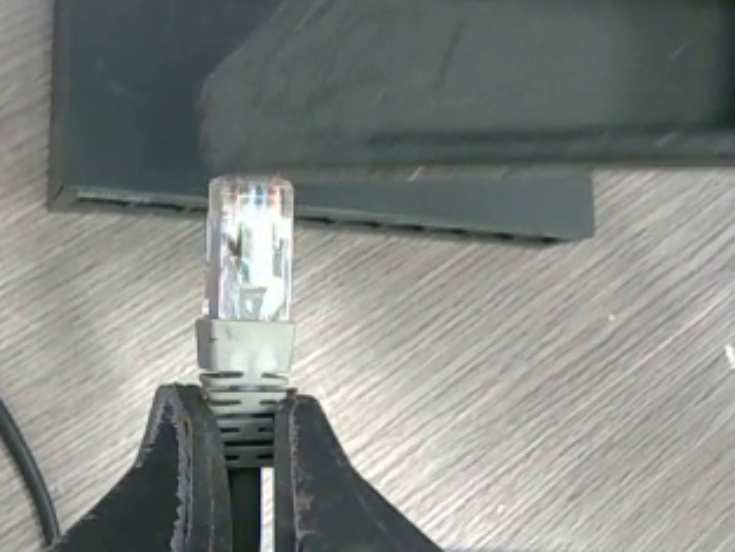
Q: Tell me the distance from the camera to pixel 339,379.
A: 26.4 cm.
Q: i need the depth for pixel 243,546
A: 12.2 cm.
Q: Compared with pixel 346,416, is pixel 142,95 closer to the camera? Write 1 for yes and 0 for no.
A: 1
Q: Estimate the distance from the camera to pixel 473,233.
A: 28.3 cm.
Q: How far into the scene is pixel 231,1, counting from the camera?
A: 24.0 cm.
